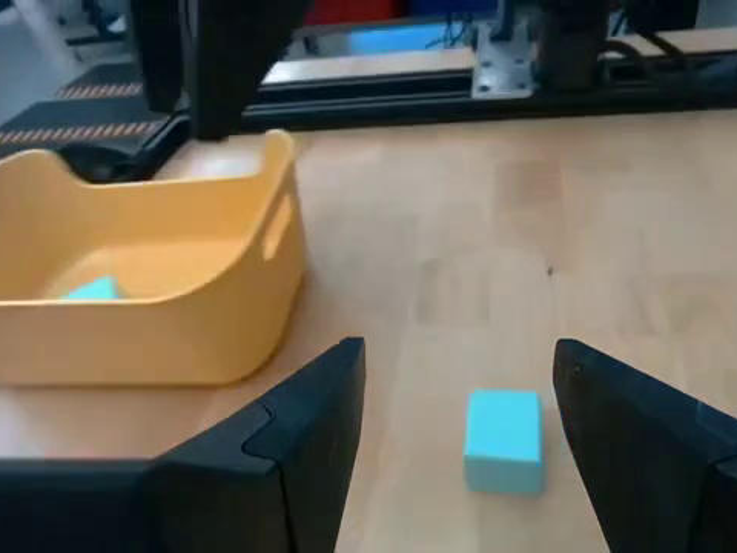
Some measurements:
width across the light blue cube at column 502, row 437	0.029 m
true length of the light blue cube at column 502, row 437	0.041 m
straight-line distance the blue block at column 97, row 286 to the light blue cube at column 502, row 437	0.242 m
the light blue cube at column 502, row 437 camera depth	0.193 m
the blue block at column 97, row 286 depth from viewpoint	0.284 m
